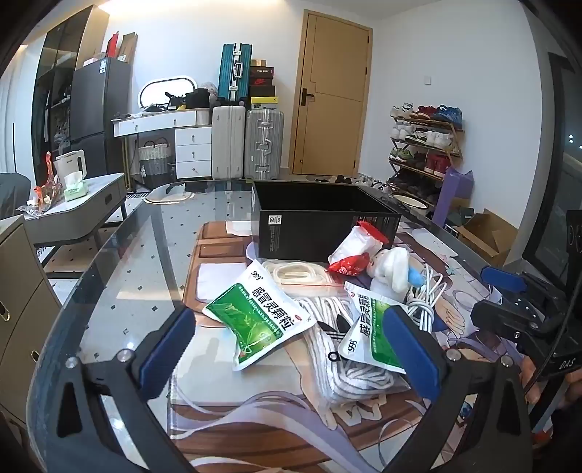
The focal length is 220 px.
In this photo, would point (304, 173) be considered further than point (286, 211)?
Yes

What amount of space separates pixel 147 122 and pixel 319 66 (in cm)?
194.9

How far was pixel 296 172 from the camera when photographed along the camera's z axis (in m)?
2.64

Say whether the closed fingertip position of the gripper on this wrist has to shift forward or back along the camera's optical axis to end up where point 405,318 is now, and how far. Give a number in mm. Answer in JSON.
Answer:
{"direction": "back", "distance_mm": 41}

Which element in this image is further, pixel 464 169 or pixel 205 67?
pixel 205 67

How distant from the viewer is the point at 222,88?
158.6 cm

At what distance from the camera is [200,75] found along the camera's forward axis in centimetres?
172.3

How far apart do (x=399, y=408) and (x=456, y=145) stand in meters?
1.80

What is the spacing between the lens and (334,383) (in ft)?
0.39

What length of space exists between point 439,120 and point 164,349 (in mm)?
1861

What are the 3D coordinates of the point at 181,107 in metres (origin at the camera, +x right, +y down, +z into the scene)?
(-0.976, -1.204, 1.570)

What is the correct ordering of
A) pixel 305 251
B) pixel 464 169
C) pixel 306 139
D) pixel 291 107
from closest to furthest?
pixel 305 251, pixel 464 169, pixel 291 107, pixel 306 139

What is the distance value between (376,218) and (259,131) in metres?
1.89

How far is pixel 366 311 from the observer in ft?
0.53

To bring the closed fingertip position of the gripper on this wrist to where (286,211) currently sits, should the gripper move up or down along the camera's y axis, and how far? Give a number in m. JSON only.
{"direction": "up", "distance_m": 0.065}

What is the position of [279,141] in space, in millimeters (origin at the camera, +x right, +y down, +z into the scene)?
(-97, -931, 1929)

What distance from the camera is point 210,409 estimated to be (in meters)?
0.11

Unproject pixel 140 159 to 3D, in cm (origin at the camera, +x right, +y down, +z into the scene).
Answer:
(-150.0, -83.1, 176.6)

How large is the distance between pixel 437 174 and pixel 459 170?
265mm

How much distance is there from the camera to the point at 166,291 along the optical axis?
20.9 cm

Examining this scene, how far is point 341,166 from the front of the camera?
8.933 feet

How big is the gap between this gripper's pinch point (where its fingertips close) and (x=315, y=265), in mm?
120

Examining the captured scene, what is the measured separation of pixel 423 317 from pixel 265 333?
0.476 feet

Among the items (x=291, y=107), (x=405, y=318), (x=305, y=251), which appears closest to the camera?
(x=405, y=318)

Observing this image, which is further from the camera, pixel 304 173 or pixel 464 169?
pixel 304 173

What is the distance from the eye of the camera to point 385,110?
2.07m

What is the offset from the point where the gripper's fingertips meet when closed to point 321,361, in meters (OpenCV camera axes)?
(0.022, 0.047, 0.006)
